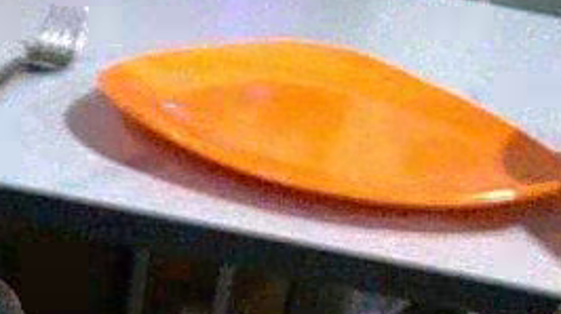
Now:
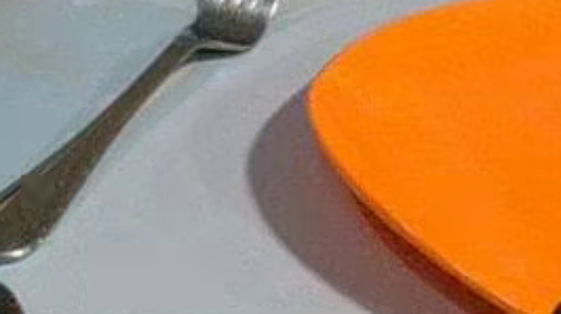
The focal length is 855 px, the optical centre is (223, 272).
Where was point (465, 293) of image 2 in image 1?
[191, 167]
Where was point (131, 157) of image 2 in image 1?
out of view
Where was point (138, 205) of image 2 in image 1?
[3, 131]
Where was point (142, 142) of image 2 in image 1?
[1, 107]
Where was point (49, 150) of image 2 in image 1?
out of view
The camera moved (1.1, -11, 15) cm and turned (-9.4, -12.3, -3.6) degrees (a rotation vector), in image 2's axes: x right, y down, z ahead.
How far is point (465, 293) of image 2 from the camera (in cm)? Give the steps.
Match in image 1: (191, 167)
Lens distortion: small
Without the rotation = (191, 167) rotated by (9.4, 12.3, 3.6) degrees = (390, 21)
Shift in y = 21 - 293 = -272 px
Pixels from centre = 21 - 272 = -251 px
Depth = (focal length × move down - pixels from centre × move ahead) / shift = (855 × (-11) - (-251) × 15) / (-272) = (-9405 - (-3765)) / (-272) = -5640 / (-272) = 20.7 cm
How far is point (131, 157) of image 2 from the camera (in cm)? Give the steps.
Match in image 1: out of view, so can't triangulate
Estimated depth ≈ 23.8 cm
